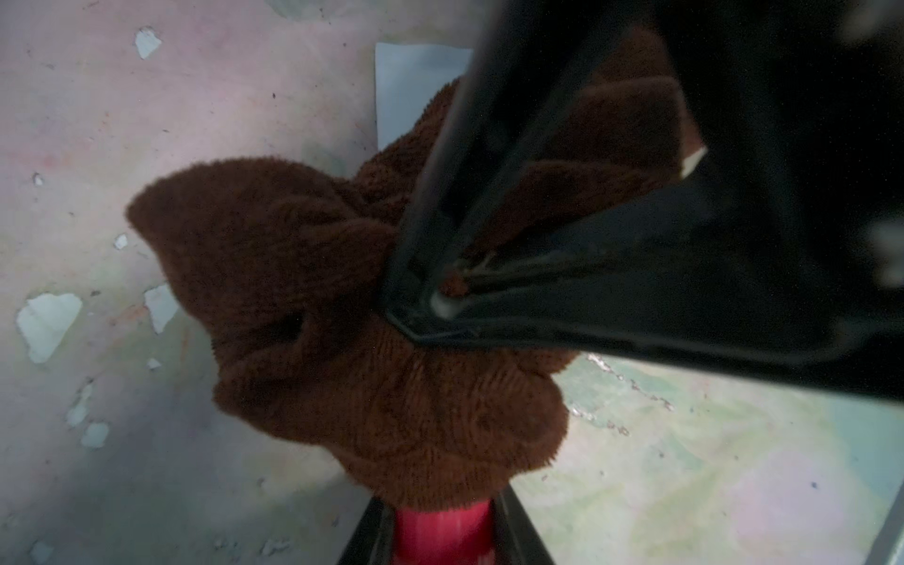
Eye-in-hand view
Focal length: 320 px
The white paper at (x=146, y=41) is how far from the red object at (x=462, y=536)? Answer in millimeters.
184
